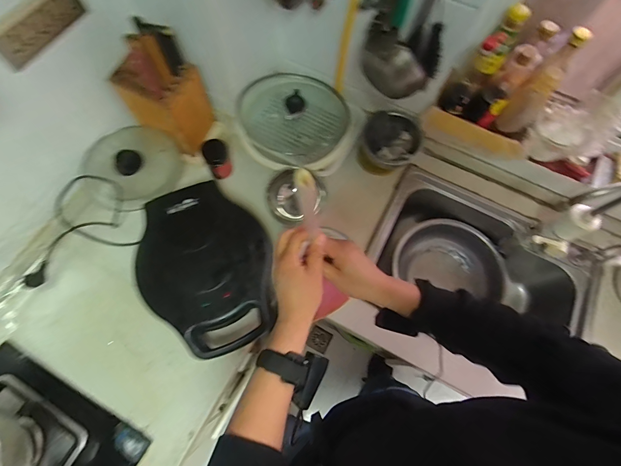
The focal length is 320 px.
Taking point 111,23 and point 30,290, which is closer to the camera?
point 111,23

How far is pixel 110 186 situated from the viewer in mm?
790

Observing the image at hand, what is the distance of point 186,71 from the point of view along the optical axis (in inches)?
30.50

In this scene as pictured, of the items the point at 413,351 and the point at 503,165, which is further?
the point at 503,165

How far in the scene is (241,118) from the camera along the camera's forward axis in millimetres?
896

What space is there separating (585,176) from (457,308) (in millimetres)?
654

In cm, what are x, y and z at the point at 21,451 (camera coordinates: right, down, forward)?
(-52.5, 39.8, 58.1)

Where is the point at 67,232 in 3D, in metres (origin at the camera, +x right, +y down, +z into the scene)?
(-0.636, -0.001, 0.837)

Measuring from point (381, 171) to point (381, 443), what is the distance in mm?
682

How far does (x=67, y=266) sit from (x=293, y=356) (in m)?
0.732

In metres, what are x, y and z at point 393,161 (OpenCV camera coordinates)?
(0.228, -0.195, 0.873)

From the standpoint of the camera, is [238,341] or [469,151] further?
[469,151]

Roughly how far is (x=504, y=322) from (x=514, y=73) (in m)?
0.578

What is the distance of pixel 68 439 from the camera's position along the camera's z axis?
26.70 inches

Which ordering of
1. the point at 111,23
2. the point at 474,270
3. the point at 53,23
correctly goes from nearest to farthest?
1. the point at 53,23
2. the point at 111,23
3. the point at 474,270

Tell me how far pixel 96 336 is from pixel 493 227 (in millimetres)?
1112

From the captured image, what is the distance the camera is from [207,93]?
0.895 meters

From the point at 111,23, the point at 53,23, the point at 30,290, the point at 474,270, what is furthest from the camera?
the point at 474,270

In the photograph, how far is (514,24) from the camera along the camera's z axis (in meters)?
0.679

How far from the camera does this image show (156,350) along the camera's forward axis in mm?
757

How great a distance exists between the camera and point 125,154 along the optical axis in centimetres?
78.4

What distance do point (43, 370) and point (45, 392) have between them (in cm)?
4.8

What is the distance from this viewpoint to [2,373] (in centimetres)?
72.2
